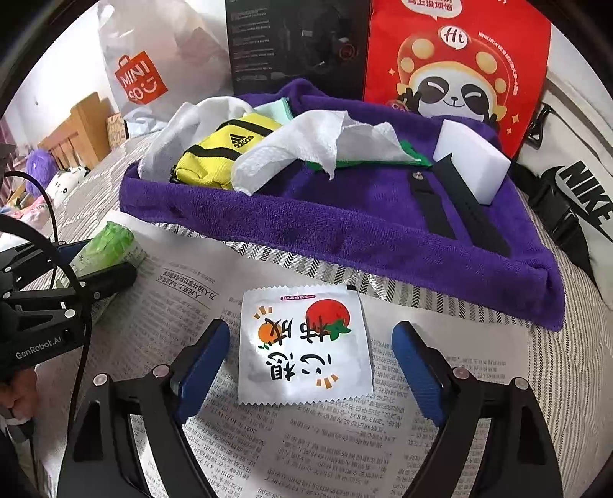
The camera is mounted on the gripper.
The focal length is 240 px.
> Checking: how far is point [347, 135] from my camera right now? Use centimeters.
roughly 15.7 centimetres
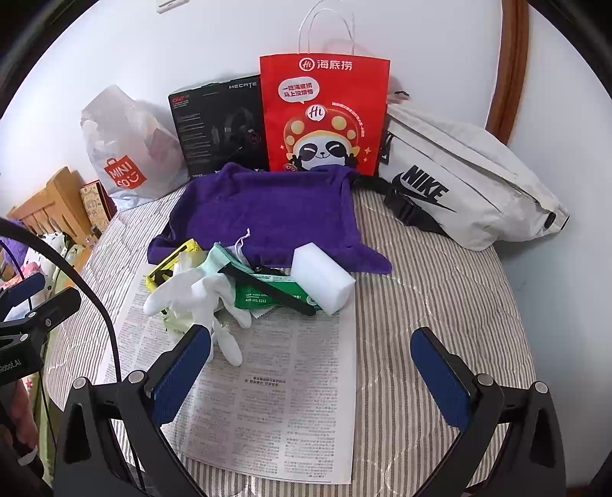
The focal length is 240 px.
> Checking: how far is point [206, 223] from my camera right now? Use centimeters.
roughly 41.0 centimetres
